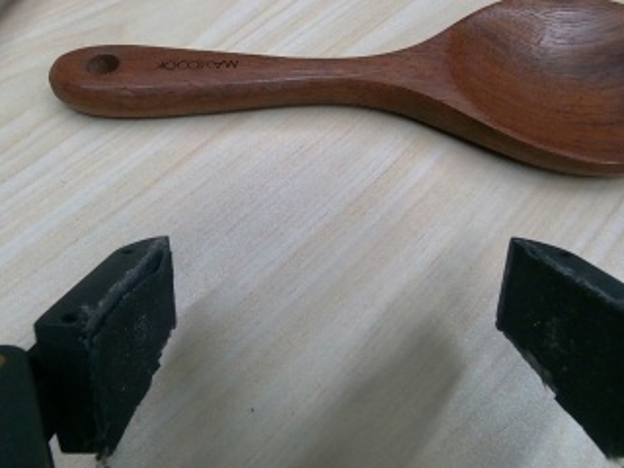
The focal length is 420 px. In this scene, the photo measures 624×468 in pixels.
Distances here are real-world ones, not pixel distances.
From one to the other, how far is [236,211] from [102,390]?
0.237 ft

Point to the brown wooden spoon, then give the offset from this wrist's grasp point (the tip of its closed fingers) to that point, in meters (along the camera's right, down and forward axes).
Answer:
(394, 75), offset (0.020, -0.059, 0.024)

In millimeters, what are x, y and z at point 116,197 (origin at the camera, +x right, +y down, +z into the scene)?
(-59, -11, 126)

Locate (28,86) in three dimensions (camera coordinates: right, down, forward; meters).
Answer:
(-0.097, -0.050, 0.141)

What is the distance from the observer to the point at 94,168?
0.426ft

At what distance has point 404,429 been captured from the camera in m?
0.107

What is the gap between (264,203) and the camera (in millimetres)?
130

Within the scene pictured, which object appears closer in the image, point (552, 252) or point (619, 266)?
point (552, 252)

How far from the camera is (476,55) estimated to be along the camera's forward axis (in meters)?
0.147

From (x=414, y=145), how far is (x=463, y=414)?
3.28 inches

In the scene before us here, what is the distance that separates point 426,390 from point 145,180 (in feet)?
0.333

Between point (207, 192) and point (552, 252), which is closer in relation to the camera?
point (552, 252)

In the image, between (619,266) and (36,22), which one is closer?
(619,266)

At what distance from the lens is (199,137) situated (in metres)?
0.138

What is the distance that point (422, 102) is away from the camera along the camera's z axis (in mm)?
137

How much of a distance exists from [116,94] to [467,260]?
119mm

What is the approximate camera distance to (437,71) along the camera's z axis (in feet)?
0.456

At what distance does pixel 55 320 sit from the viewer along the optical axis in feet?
0.197
